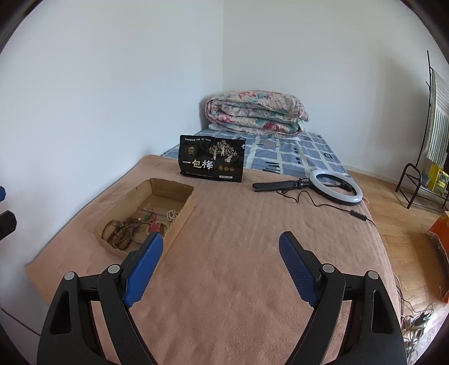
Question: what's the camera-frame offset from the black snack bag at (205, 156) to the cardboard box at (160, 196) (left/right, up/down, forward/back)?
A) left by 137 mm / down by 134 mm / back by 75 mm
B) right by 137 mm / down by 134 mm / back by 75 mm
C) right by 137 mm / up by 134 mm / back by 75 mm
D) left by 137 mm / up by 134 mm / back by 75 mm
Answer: A)

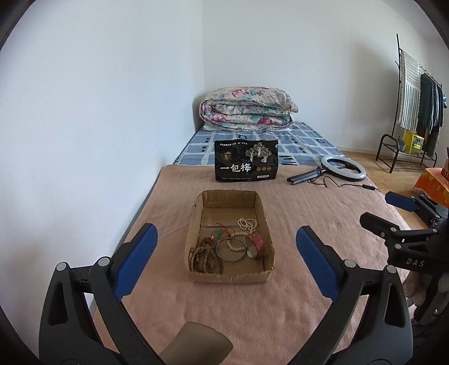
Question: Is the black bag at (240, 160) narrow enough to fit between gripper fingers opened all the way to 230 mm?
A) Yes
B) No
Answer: A)

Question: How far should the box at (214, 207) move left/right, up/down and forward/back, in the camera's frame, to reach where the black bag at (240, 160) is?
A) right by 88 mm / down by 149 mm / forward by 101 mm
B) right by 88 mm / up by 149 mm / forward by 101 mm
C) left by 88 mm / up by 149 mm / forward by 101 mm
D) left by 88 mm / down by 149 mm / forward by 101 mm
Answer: B)

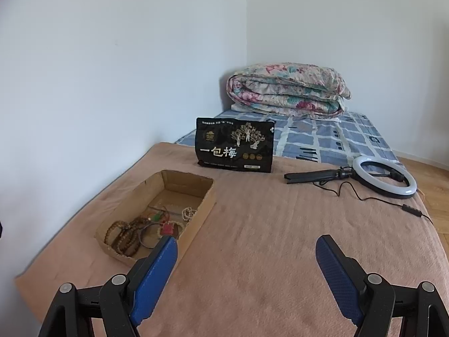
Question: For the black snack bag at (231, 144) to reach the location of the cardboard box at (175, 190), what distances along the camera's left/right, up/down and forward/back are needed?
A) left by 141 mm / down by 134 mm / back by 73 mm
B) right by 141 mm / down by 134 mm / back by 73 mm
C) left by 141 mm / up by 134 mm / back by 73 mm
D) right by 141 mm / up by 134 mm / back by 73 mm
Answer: A)

